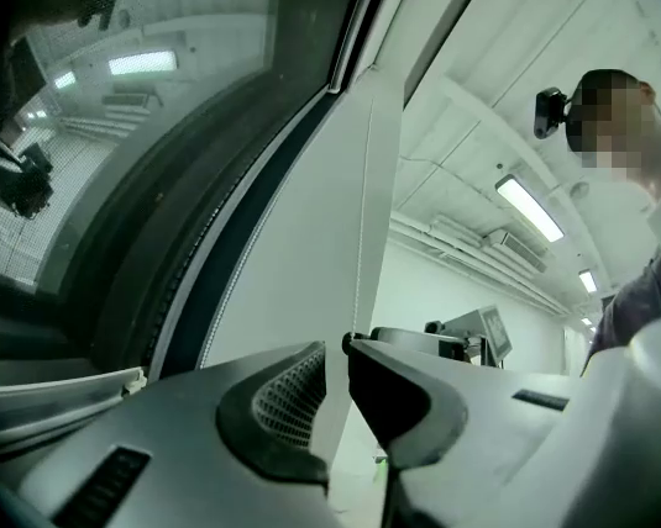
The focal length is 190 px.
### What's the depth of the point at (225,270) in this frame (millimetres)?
270 millimetres.

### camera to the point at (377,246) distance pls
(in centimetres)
35.7 centimetres or so.

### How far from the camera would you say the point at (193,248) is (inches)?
About 8.6 inches.

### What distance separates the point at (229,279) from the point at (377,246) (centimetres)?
The distance is about 26.9 centimetres.

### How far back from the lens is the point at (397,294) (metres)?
Close to 2.298 metres.

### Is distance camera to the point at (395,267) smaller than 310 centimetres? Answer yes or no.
yes

